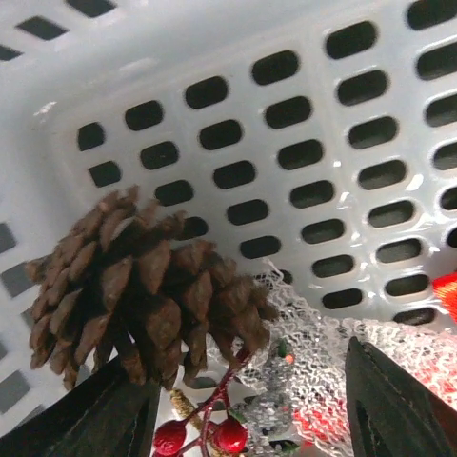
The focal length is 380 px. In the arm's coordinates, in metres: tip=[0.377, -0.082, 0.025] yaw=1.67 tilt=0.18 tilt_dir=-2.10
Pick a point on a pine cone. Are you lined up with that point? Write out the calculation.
Pine cone: at (116, 289)
Going straight down, the gripper lands at: (256, 353)
Offset right in the image ≈ -0.020 m
Offset up in the image ≈ 0.033 m
Image right, in the arm's axes = (cos(yaw), sin(yaw)) = (cos(1.67), sin(1.67)) = (-0.099, 0.995)
Image up, in the arm's axes = (-sin(yaw), cos(yaw)) = (-0.995, -0.099)
Move = offset right · image right + offset up · image up = -0.020 · (-0.099, 0.995) + 0.033 · (-0.995, -0.099) = (-0.031, -0.023) m
New position = tip + move = (0.377, -0.082) + (-0.031, -0.023) = (0.346, -0.105) m
Length of the move = √((-0.031)² + (-0.023)²) = 0.039 m
Lined up (within 0.02 m)? 0.039 ≥ 0.02, so no
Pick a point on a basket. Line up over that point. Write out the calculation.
Basket: at (339, 140)
Going straight down, the gripper lands at: (256, 353)
Offset right in the image ≈ 0.017 m
Offset up in the image ≈ 0.055 m
Image right, in the arm's axes = (cos(yaw), sin(yaw)) = (cos(1.67), sin(1.67)) = (-0.099, 0.995)
Image up, in the arm's axes = (-sin(yaw), cos(yaw)) = (-0.995, -0.099)
Move = offset right · image right + offset up · image up = 0.017 · (-0.099, 0.995) + 0.055 · (-0.995, -0.099) = (-0.056, 0.011) m
New position = tip + move = (0.377, -0.082) + (-0.056, 0.011) = (0.321, -0.071) m
Length of the move = √((-0.056)² + 0.011²) = 0.057 m
Already lined up (within 0.02 m)? 0.057 ≥ 0.02, so no
